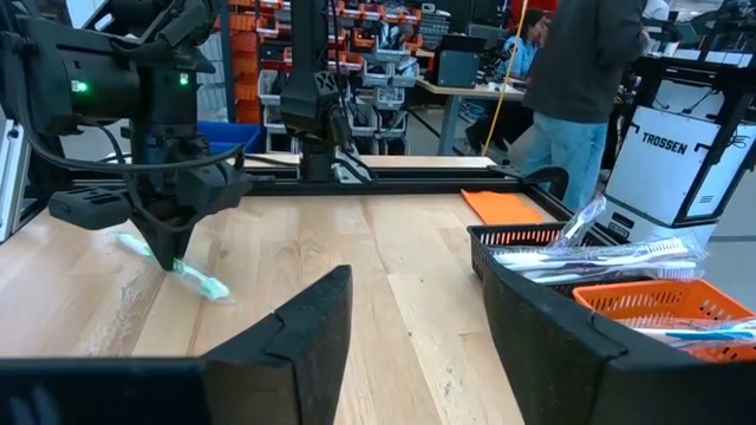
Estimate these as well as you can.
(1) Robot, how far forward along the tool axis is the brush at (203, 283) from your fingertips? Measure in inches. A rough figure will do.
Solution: 9 inches
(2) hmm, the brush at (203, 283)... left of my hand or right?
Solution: left
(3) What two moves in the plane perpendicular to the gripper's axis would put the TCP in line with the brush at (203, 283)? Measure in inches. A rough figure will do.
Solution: 7 inches left; 6 inches down
